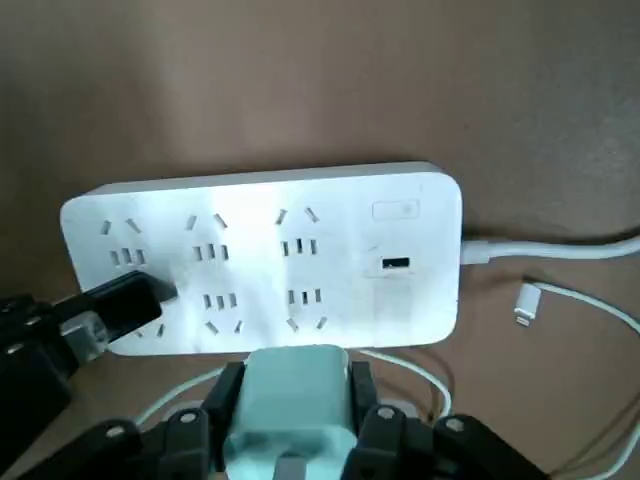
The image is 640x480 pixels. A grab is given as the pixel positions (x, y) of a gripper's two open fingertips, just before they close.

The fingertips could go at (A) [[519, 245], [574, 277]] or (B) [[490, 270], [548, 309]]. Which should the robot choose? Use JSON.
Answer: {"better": "B", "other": "misses"}

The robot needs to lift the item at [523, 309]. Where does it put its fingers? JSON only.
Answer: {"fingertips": [[493, 279], [538, 306]]}

